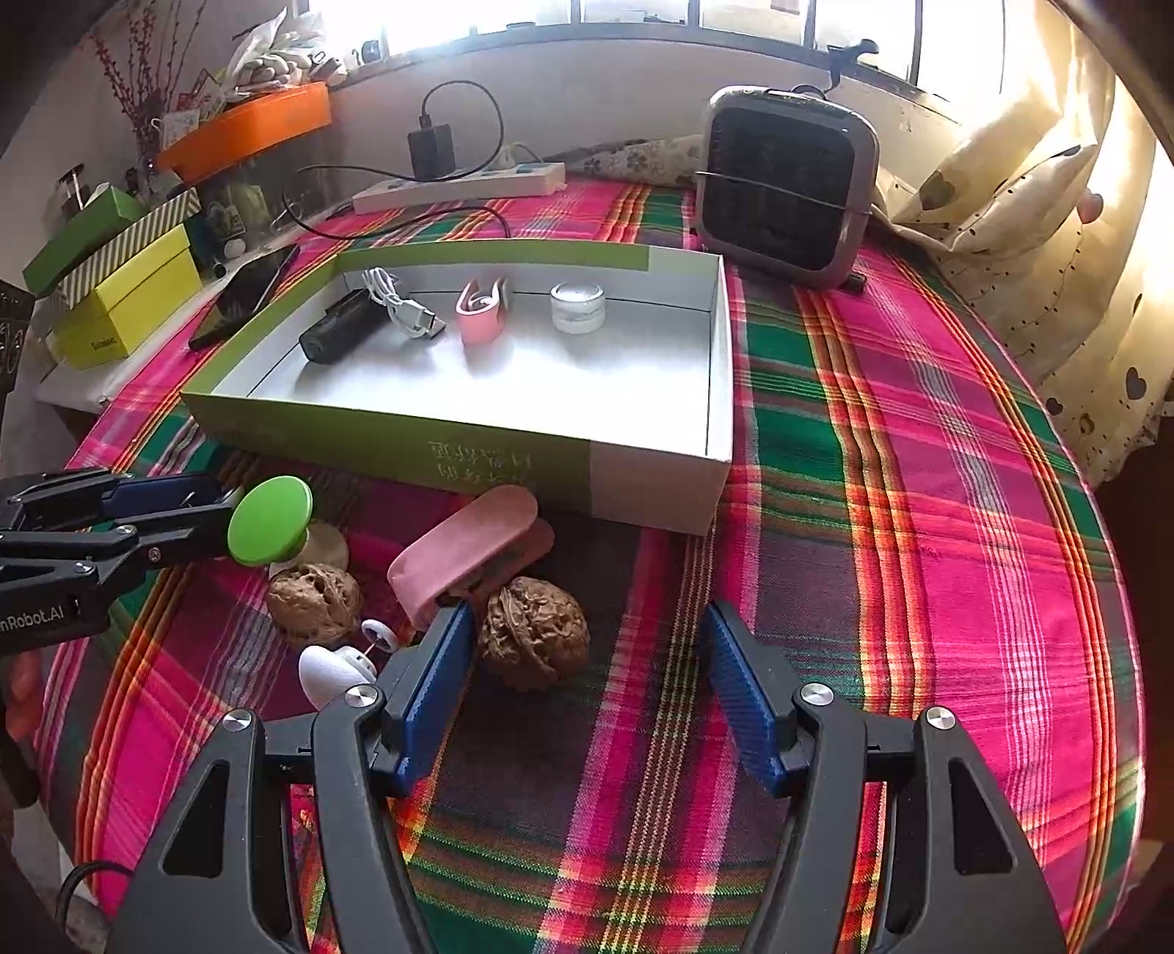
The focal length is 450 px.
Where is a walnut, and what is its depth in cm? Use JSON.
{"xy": [534, 632], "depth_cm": 10.1}
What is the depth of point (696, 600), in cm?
12.9
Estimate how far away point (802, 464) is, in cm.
16.0
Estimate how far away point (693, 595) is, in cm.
13.0
